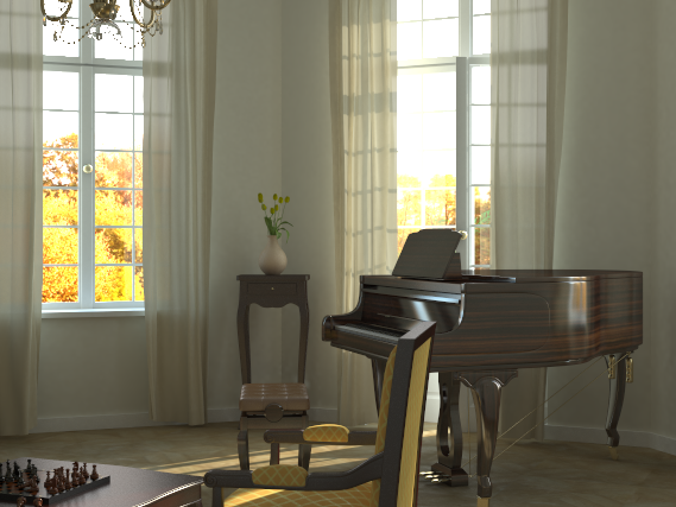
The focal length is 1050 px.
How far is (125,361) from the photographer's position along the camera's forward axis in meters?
7.80

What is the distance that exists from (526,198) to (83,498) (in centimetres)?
434

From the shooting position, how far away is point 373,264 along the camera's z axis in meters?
7.67

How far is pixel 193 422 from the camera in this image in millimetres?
7745

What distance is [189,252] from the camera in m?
7.72

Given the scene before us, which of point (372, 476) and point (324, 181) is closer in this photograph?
point (372, 476)

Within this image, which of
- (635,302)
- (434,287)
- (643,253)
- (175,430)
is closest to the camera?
(434,287)

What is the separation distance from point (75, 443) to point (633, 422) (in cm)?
376

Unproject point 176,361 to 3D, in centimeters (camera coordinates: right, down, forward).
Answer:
(-118, 79, 777)

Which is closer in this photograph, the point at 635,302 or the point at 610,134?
the point at 635,302

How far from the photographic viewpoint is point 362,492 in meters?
3.35

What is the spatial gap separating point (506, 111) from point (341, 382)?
7.52 feet

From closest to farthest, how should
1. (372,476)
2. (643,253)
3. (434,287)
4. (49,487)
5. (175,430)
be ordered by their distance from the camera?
(372,476)
(49,487)
(434,287)
(643,253)
(175,430)

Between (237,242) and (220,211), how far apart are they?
27cm

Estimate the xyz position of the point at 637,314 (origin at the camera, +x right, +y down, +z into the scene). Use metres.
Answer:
(1.75, 0.35, 6.14)

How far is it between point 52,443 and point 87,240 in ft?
5.23

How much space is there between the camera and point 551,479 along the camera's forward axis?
6035 millimetres

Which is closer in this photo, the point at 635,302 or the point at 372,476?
the point at 372,476

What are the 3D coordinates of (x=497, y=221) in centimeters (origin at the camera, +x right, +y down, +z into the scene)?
(108, -22, 713)

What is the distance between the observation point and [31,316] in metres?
7.31

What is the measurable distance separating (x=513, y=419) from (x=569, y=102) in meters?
2.20

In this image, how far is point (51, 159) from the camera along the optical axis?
7920mm

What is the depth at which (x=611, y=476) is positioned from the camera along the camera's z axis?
20.0 ft
